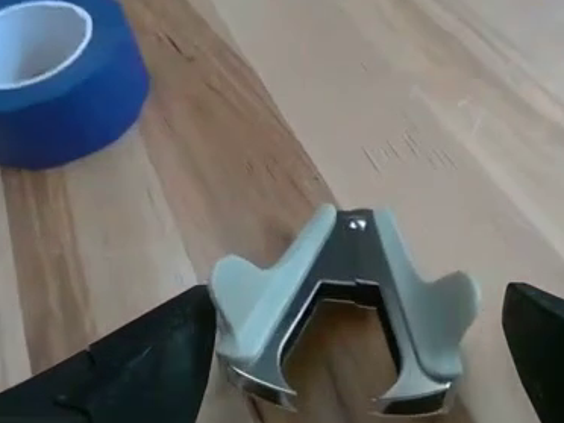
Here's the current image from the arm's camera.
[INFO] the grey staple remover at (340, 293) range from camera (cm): 11.1
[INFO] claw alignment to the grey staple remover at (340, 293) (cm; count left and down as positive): (0.6, -0.1)
